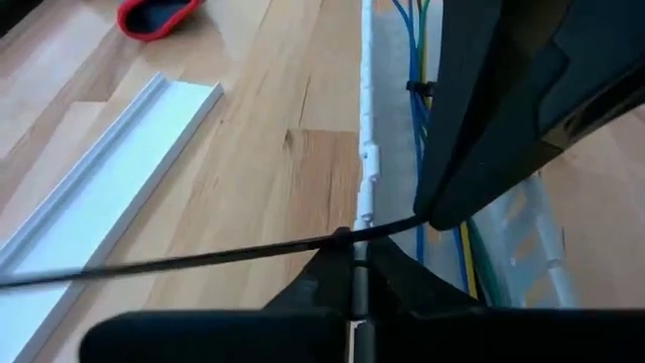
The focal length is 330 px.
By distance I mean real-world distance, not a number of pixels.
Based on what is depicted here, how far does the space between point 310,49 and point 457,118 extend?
0.632 ft

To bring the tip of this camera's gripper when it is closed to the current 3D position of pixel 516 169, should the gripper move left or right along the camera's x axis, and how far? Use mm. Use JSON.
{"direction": "right", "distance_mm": 38}

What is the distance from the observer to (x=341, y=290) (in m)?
0.06

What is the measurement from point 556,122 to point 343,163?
0.13 m

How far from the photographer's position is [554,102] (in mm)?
68

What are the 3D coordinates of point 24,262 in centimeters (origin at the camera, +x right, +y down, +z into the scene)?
(-16.2, 4.2, 17.4)

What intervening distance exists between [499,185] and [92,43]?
1.125 ft

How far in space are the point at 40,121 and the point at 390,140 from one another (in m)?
0.25

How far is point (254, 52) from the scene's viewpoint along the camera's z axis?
256 mm

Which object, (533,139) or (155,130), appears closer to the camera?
(533,139)

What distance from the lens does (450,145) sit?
8.9cm

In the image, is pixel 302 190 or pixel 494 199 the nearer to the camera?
pixel 494 199

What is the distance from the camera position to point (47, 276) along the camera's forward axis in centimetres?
16.8

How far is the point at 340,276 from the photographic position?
71 mm

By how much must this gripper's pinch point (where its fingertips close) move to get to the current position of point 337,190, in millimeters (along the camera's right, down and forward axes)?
(-4, -16, 73)

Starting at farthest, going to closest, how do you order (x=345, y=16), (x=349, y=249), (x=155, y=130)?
(x=345, y=16), (x=155, y=130), (x=349, y=249)

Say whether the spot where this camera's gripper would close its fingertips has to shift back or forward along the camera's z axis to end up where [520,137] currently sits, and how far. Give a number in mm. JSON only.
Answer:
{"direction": "back", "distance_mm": 35}

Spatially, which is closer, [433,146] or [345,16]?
[433,146]

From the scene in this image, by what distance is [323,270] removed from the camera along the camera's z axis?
0.07 meters

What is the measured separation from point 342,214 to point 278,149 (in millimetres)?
60

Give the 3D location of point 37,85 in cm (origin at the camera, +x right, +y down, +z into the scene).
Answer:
(-23.0, -7.9, 25.8)

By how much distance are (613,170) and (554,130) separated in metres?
0.15

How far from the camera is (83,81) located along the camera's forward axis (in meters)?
0.26

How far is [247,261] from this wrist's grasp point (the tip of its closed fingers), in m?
0.08

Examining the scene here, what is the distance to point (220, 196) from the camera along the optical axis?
0.19m

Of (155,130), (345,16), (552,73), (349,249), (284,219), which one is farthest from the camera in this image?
(345,16)

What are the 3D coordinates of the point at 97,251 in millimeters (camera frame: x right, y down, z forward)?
(-123, 36, 174)
